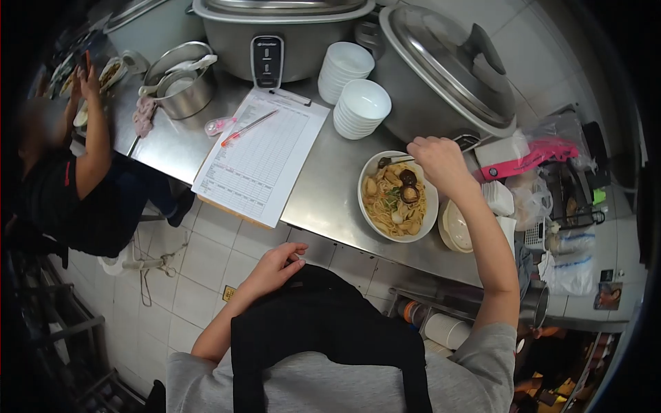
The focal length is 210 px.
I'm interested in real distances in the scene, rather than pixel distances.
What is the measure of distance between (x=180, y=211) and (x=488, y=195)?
148.6 cm

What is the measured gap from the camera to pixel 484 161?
1.917ft

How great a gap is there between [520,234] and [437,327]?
55.8 centimetres

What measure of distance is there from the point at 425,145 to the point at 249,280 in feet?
1.187

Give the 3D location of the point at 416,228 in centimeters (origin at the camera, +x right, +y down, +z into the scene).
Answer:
(20.0, 3.2, 46.4)

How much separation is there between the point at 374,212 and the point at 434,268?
253 millimetres

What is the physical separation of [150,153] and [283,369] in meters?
0.564

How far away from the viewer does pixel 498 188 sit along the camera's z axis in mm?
524

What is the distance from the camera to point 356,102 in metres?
0.400

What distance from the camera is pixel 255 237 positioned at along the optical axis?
3.899ft

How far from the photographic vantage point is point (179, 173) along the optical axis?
1.279 ft

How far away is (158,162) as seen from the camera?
37.9 centimetres

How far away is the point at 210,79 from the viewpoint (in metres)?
0.396

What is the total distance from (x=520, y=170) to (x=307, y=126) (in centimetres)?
65.9

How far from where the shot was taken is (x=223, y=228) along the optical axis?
114.1 cm

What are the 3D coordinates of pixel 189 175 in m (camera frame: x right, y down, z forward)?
(-0.319, -0.088, 0.396)

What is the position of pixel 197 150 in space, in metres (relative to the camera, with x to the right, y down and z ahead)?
(-0.309, -0.149, 0.403)

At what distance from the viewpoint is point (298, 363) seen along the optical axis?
177 mm

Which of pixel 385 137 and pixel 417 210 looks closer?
pixel 417 210
